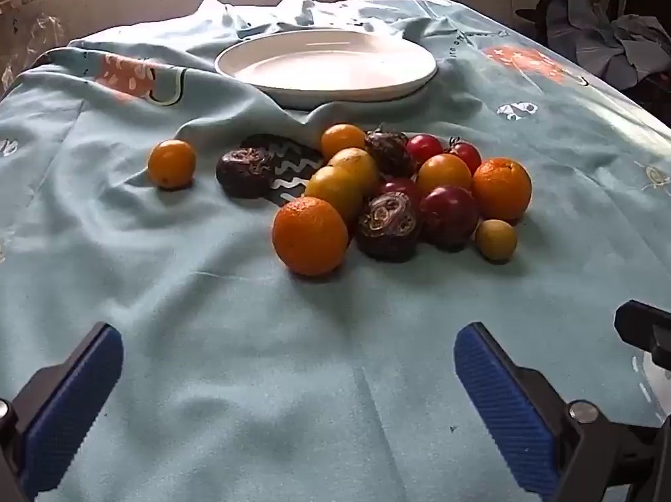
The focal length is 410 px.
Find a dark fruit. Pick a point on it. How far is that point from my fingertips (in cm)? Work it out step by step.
Where the fingertips would meet: pixel (285, 314), depth ≈ 13.1 cm
Dark fruit: pixel (388, 229), depth ≈ 23.3 cm
Forward = object depth - fingertip depth = 23.3 - 13.1 = 10.2 cm
Right of the fingertips ≈ 5.9 cm
Down from the fingertips ≈ -2.3 cm
Straight-line distance = √(forward² + right² + down²) = √(10.2² + 5.9² + (-2.3)²) = 12.0 cm
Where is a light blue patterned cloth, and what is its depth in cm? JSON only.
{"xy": [288, 473], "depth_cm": 14.1}
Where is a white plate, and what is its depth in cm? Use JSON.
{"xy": [306, 69], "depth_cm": 48.5}
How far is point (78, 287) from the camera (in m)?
0.232
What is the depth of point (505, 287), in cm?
21.4
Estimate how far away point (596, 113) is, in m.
0.379
